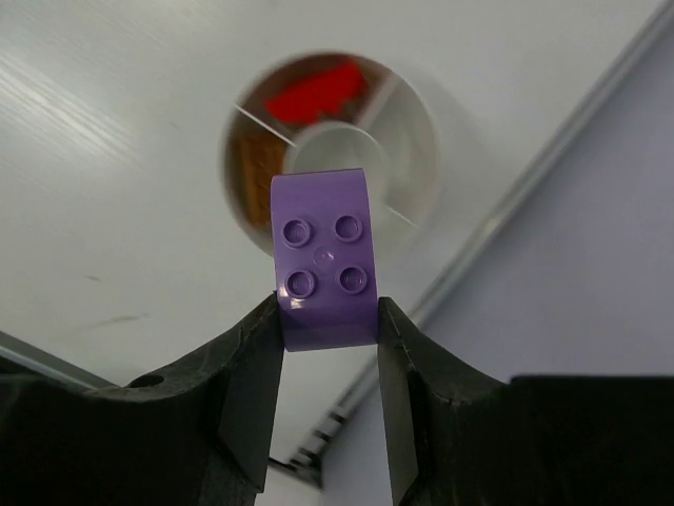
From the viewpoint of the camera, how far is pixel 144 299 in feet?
1.249

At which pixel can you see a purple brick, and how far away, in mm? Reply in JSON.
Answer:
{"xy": [321, 253], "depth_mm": 131}

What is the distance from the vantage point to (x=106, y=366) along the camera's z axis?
15.61 inches

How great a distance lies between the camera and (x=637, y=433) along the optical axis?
3.1 cm

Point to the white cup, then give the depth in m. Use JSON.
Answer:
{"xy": [421, 127], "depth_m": 0.280}

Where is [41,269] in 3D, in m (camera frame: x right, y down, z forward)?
(-0.267, 0.016, 0.359)

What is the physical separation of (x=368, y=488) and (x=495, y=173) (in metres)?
0.329

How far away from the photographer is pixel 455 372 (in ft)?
0.259

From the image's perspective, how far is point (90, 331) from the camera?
383 millimetres

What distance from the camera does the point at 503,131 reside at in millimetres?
376

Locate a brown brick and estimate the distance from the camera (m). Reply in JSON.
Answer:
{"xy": [256, 174], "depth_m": 0.288}

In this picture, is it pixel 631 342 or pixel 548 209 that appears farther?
pixel 548 209

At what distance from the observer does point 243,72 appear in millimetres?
331

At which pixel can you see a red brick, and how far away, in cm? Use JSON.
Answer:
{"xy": [316, 90], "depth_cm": 26.0}

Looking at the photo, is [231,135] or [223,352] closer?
[223,352]

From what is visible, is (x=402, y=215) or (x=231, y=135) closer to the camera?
(x=231, y=135)

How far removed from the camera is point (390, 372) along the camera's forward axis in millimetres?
101

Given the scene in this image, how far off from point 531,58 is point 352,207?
0.316 m

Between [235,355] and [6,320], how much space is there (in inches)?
15.76

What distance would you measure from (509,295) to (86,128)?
15.30 inches

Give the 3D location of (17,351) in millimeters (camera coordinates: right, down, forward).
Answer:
(-304, 93, 379)
